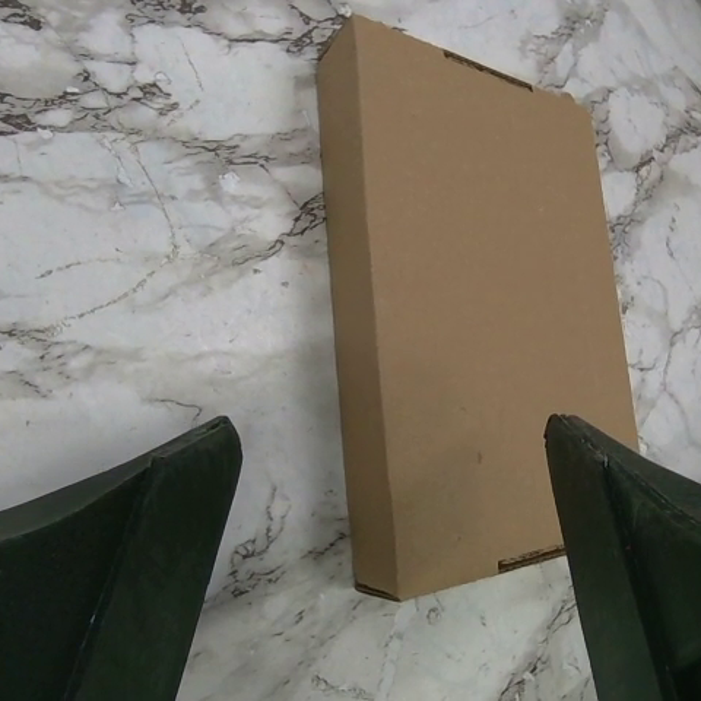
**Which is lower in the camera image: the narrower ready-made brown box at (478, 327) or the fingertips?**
The fingertips are lower in the camera image.

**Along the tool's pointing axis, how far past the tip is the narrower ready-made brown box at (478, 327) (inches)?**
2.4 inches more.

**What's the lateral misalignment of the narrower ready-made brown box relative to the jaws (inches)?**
It comes to 1.1 inches to the right.

